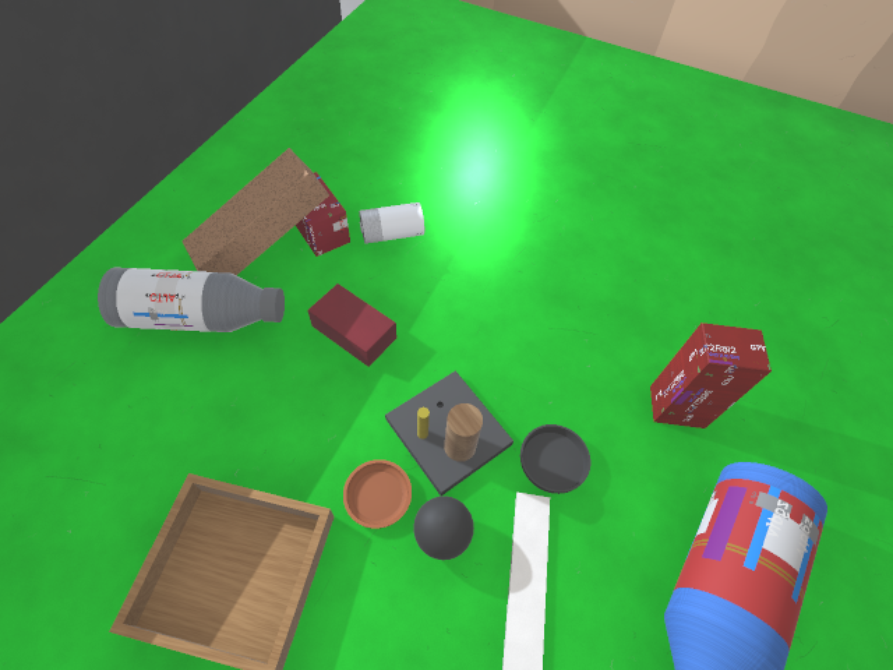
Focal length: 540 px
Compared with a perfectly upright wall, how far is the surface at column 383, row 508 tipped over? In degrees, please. Roughly 90 degrees.
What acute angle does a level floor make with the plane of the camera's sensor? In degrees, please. Roughly 33 degrees.
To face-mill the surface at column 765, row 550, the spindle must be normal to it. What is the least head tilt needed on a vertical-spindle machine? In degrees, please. Roughly 10 degrees.
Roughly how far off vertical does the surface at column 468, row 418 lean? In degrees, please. Roughly 90 degrees.
